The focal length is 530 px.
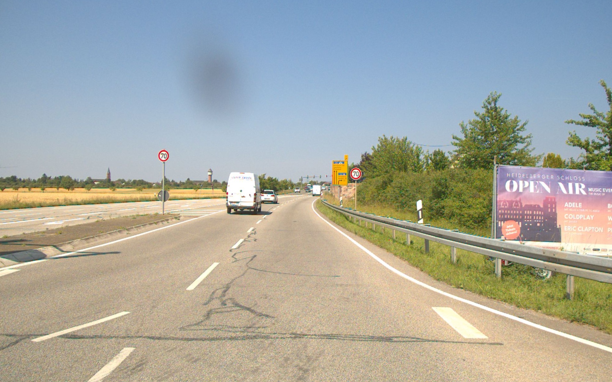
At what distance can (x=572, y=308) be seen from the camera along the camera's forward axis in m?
6.71

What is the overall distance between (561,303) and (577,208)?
15.5ft

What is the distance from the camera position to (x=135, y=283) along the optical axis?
868 centimetres

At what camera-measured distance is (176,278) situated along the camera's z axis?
365 inches

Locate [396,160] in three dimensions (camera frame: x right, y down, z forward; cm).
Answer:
(792, -257, 4637)

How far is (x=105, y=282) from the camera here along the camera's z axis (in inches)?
344

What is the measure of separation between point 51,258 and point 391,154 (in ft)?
126

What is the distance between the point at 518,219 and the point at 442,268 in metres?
2.14

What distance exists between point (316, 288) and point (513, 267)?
4367 mm

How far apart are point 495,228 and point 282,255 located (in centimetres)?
487

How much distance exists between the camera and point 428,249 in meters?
13.6

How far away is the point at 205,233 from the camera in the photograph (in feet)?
63.1

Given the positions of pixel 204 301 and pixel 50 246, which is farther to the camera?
pixel 50 246

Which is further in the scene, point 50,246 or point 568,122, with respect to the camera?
point 568,122

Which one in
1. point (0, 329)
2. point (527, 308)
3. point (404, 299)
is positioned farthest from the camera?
point (404, 299)

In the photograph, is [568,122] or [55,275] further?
[568,122]

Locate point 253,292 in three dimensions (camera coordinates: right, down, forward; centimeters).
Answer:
(-79, 146, 803)

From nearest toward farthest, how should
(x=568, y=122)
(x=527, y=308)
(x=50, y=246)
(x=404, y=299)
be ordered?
(x=527, y=308) < (x=404, y=299) < (x=50, y=246) < (x=568, y=122)

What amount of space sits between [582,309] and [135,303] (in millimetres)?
5790

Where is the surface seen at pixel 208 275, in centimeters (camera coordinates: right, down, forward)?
(-177, 146, 969)

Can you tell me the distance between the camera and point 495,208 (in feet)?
36.3

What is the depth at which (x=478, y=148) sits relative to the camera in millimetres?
29595

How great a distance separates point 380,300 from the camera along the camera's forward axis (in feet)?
25.4
